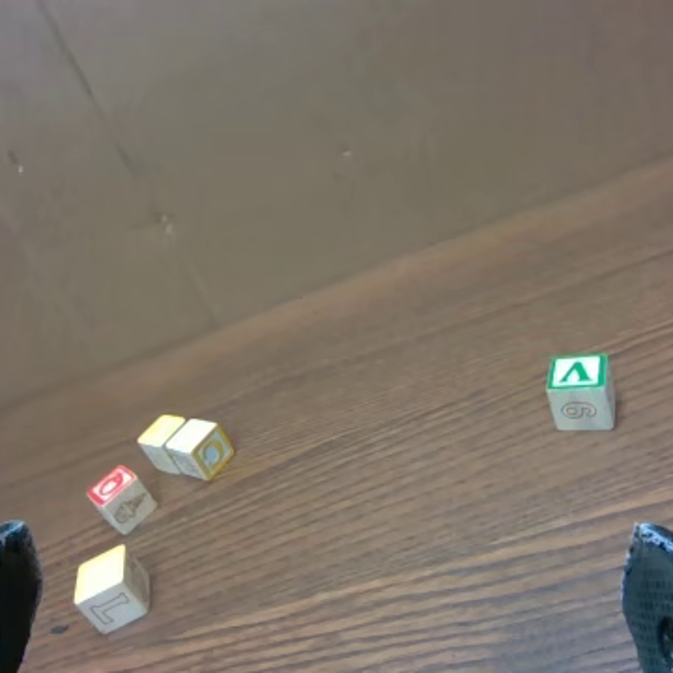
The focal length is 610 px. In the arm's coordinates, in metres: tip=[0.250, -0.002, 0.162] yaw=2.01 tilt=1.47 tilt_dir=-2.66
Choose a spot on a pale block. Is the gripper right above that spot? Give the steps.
Pale block: pixel (111, 578)
Going straight down, the gripper lands: below the image
Error right in the image ~ -0.195 m
Error up in the image ~ 0.157 m
Image right, in the arm's axes = (cos(yaw), sin(yaw)) = (cos(2.01), sin(2.01)) = (-0.425, 0.905)
Image up, in the arm's axes = (-sin(yaw), cos(yaw)) = (-0.905, -0.425)
Move = error right * image right + error up * image up = -0.195 * (-0.425, 0.905) + 0.157 * (-0.905, -0.425) = (-0.059, -0.243) m
New position = tip + move = (0.250, -0.002) + (-0.059, -0.243) = (0.191, -0.245) m
Distance to move = sqrt((-0.059)**2 + (-0.243)**2) = 0.250 m
Lined up (within 0.02 m)? 0.250 >= 0.02, so no
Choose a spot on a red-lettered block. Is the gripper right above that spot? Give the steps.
Red-lettered block: pixel (118, 494)
Going straight down, the gripper lands: below the image
Error right in the image ~ -0.218 m
Error up in the image ~ 0.233 m
Image right, in the arm's axes = (cos(yaw), sin(yaw)) = (cos(2.01), sin(2.01)) = (-0.425, 0.905)
Image up, in the arm's axes = (-sin(yaw), cos(yaw)) = (-0.905, -0.425)
Move = error right * image right + error up * image up = -0.218 * (-0.425, 0.905) + 0.233 * (-0.905, -0.425) = (-0.118, -0.296) m
New position = tip + move = (0.250, -0.002) + (-0.118, -0.296) = (0.132, -0.298) m
Distance to move = sqrt((-0.118)**2 + (-0.296)**2) = 0.319 m
Lined up (within 0.02 m)? 0.319 >= 0.02, so no
